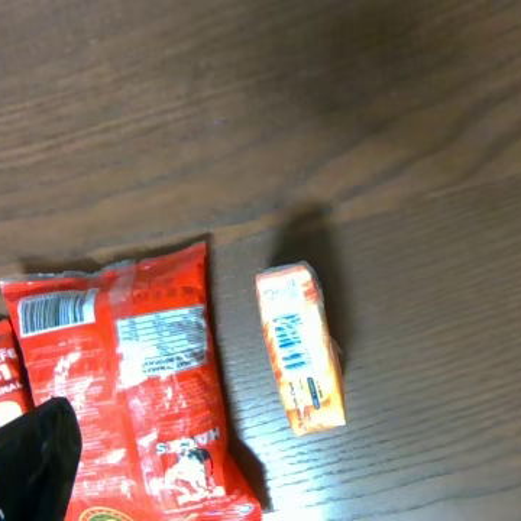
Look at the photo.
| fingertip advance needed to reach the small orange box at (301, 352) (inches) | 4.0 |
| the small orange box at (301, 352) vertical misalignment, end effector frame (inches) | 2.1 down |
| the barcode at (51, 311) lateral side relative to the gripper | left |
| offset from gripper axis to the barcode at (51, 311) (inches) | 5.1 left and 2.1 down |
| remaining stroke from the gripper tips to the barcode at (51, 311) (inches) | 5.2 |
